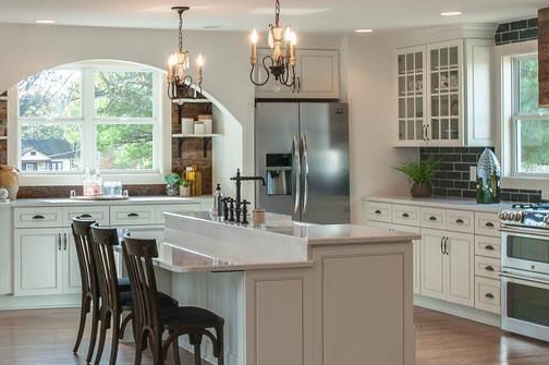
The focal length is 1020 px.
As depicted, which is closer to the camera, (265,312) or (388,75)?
(265,312)

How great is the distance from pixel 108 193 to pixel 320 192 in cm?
193

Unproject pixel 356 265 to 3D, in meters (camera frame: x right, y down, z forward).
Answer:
(0.43, 0.43, 5.37)

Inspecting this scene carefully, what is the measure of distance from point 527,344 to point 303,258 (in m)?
2.68

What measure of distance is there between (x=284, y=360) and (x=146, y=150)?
470cm

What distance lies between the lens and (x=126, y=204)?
885cm

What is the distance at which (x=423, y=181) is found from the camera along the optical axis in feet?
30.8

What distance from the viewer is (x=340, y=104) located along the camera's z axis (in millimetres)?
9469

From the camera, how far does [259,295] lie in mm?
5144

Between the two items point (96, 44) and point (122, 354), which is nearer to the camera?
point (122, 354)

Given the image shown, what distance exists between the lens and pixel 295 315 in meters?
5.23

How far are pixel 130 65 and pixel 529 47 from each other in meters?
3.58

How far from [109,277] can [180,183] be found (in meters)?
3.42

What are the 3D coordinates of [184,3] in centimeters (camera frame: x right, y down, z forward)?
(-64, -126, 716)

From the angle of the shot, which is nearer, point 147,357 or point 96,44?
point 147,357

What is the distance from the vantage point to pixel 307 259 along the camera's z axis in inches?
206

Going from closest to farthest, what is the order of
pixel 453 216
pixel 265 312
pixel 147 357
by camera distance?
pixel 265 312 → pixel 147 357 → pixel 453 216

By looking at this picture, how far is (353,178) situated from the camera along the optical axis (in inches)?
376

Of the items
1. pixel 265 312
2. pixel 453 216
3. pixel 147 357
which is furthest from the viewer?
pixel 453 216

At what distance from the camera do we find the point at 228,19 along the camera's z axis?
813 cm

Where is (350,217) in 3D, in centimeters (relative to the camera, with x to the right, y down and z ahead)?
(70, 32, 953)

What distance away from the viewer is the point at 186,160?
9.63 meters

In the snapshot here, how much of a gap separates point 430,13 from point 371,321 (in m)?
3.38
